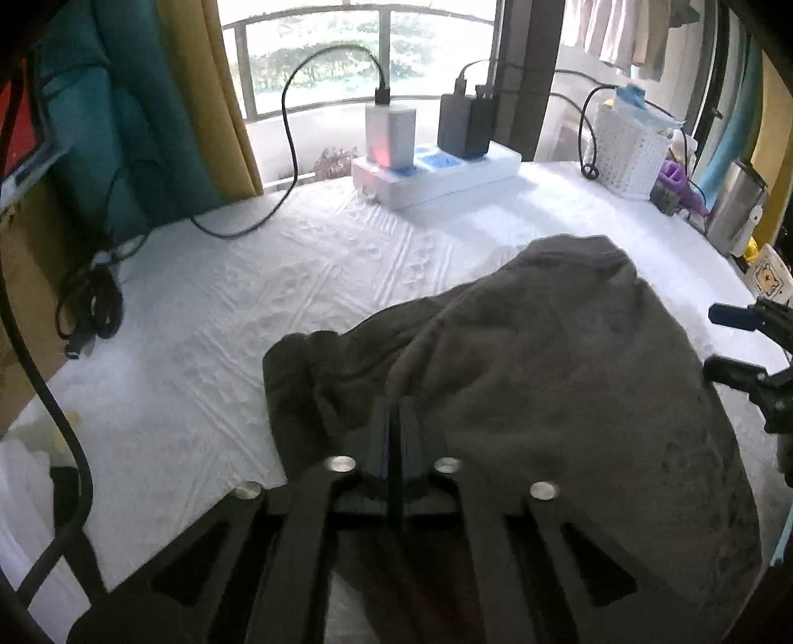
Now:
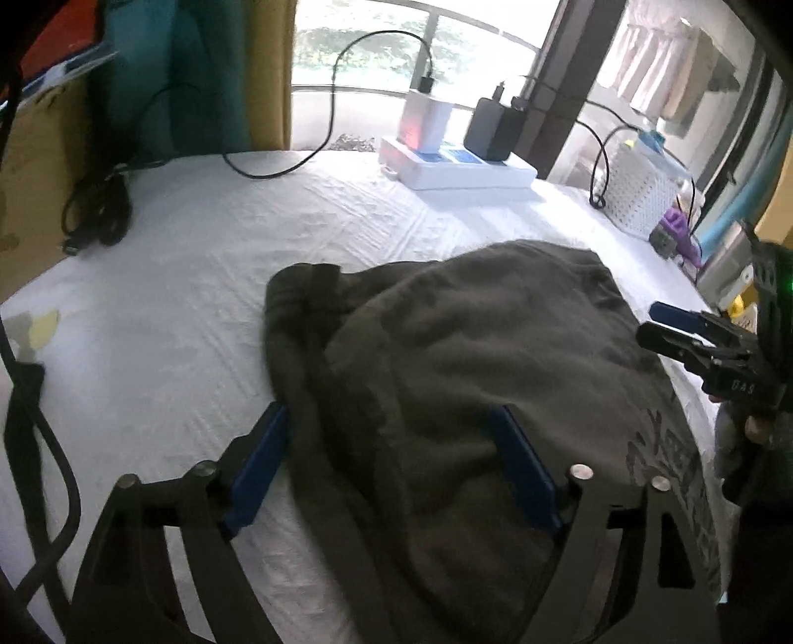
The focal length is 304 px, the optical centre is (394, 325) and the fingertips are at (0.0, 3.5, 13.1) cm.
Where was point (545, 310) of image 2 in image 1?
[571, 322]
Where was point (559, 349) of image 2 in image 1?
[590, 361]
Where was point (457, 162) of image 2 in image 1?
[435, 169]
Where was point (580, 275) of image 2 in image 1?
[603, 265]
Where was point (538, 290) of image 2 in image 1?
[562, 301]
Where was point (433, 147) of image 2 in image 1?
[406, 160]
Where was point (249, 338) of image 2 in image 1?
[254, 416]
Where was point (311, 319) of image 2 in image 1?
[316, 388]
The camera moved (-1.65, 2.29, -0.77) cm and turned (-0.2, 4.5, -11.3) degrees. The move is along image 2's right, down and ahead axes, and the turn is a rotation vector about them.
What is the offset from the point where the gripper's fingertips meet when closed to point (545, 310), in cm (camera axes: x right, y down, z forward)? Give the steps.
Same point in image 1: (571, 322)
Lens distortion: too large to triangulate
Depth ≈ 16.8 cm
Right of the camera ≈ 9.1 cm
Down from the camera ≈ -0.9 cm
Offset = (right, down, depth) - fingertips = (9.1, -0.9, 16.8) - (0.0, 3.5, 13.1) = (9.1, -4.4, 3.7) cm
Between the fingers? no
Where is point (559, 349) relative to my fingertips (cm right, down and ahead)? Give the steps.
Same point in image 1: (590, 361)
Lens distortion: too large to triangulate
Depth ≈ 15.3 cm
Right of the camera ≈ 9.3 cm
Down from the camera ≈ 1.3 cm
Offset = (right, down, depth) - fingertips = (9.3, 1.3, 15.3) - (0.0, 3.5, 13.1) = (9.3, -2.2, 2.2) cm
Between the fingers? no
